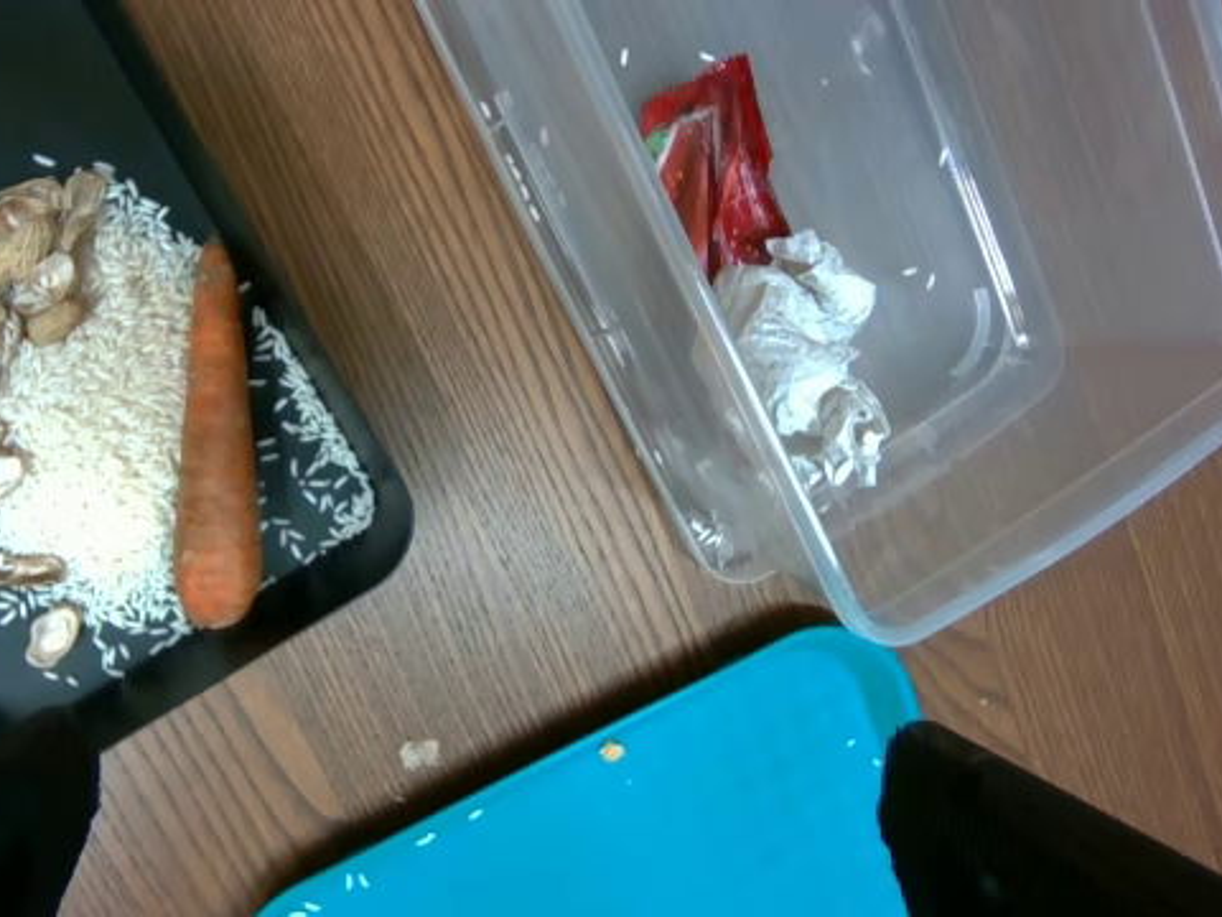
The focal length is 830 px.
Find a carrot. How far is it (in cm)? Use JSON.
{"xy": [220, 518], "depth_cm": 26.4}
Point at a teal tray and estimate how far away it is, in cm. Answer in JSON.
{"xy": [724, 824], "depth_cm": 35.4}
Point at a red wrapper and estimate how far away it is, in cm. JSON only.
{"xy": [701, 115], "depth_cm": 29.0}
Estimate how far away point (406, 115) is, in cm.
29.2
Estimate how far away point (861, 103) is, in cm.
32.5
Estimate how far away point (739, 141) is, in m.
0.290
